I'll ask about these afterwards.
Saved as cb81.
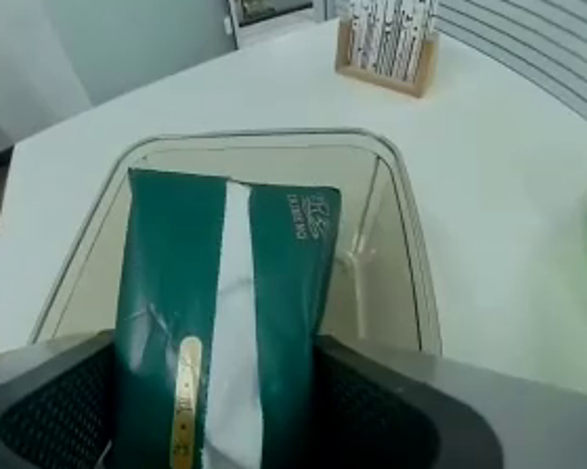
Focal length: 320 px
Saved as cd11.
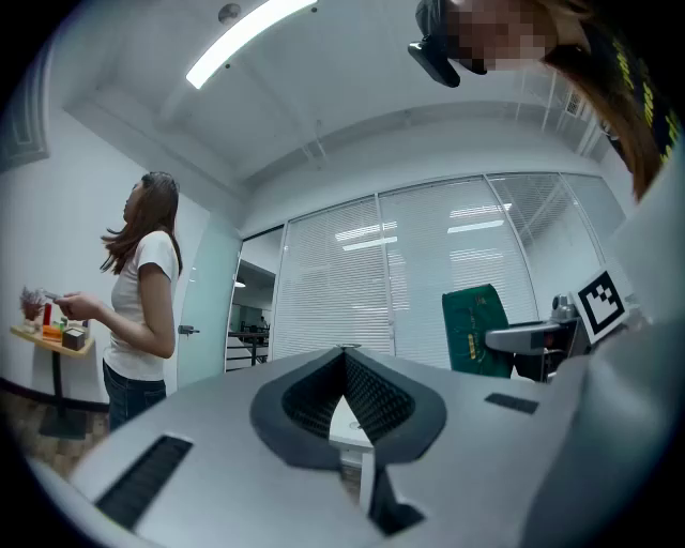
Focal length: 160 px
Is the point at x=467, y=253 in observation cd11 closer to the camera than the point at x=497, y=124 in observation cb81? No.
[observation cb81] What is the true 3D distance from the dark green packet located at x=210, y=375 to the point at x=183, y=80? Around 37.0 centimeters.
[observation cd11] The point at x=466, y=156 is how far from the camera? Around 127.8 centimeters.
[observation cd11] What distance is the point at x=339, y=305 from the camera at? Around 132.5 centimeters.
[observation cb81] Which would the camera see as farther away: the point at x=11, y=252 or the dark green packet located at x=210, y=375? The point at x=11, y=252.
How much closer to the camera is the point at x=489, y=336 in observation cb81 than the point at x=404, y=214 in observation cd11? 117.0 centimeters.
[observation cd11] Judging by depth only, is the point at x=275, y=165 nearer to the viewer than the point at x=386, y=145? No.
